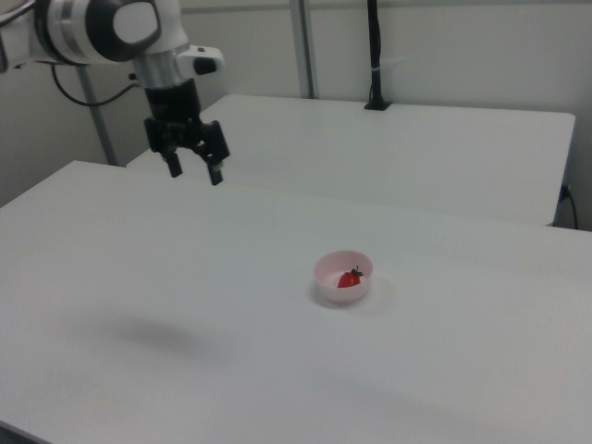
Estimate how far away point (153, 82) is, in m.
0.801
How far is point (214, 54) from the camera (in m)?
0.811
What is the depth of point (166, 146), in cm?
90.1
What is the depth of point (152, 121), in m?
0.904
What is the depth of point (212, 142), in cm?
84.1
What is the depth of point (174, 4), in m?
0.773
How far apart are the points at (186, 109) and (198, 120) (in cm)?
2.8
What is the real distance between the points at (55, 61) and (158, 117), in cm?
15.6
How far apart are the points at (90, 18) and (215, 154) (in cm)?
26.0
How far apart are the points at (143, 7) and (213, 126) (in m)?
0.194
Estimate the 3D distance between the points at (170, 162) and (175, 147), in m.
0.026
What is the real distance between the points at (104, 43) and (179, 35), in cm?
13.2
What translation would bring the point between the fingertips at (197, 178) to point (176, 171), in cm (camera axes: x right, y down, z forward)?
-3.9, -1.4, 1.7
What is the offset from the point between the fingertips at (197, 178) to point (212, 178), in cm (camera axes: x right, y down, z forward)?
3.0, 0.2, -4.0
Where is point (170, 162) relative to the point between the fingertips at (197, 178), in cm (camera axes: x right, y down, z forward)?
-4.5, -2.8, 0.4
